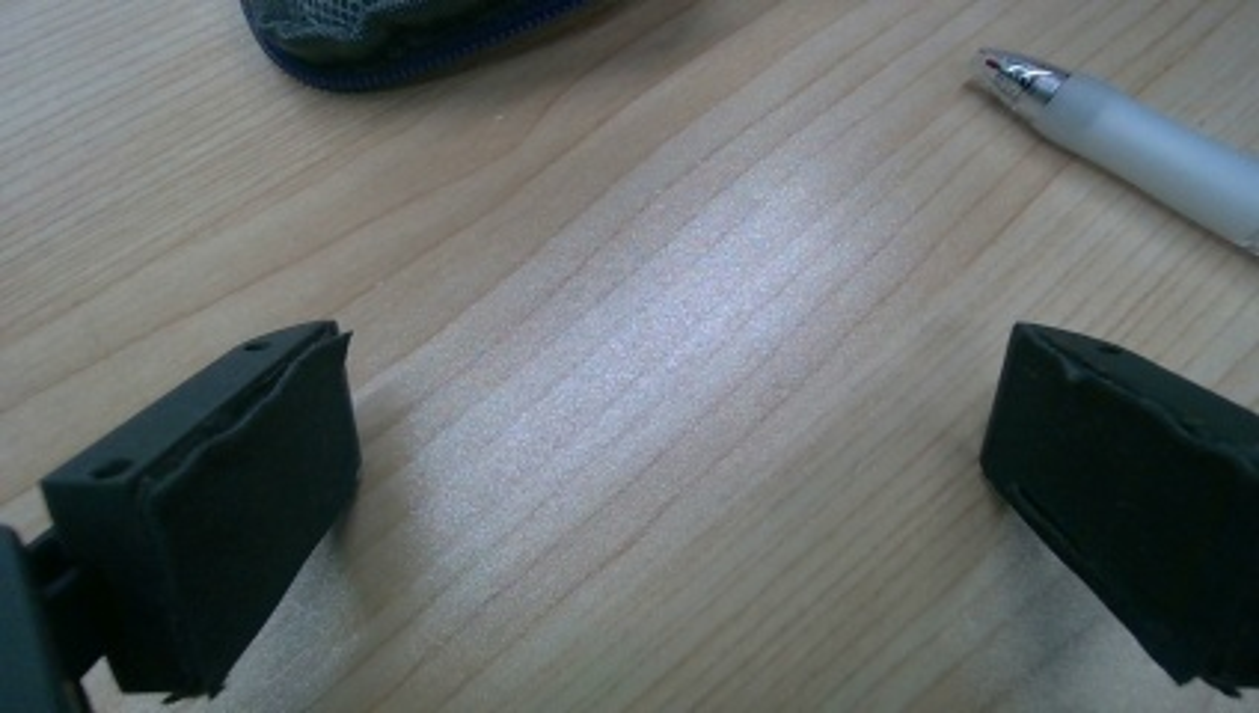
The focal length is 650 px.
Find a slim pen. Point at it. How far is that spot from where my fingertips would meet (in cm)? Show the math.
Where the fingertips would meet: pixel (687, 368), depth ~ 11.2 cm
Slim pen: pixel (1201, 176), depth ~ 10.8 cm
Forward = object depth - fingertip depth = 10.8 - 11.2 = -0.4 cm
Right of the fingertips ~ 8.7 cm
Down from the fingertips ~ -3.2 cm
Straight-line distance = sqrt(forward**2 + right**2 + down**2) = sqrt((-0.4)**2 + 8.7**2 + (-3.2)**2) = 9.3 cm
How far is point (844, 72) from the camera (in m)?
0.127
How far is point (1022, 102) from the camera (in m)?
0.118
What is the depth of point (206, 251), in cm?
11.0
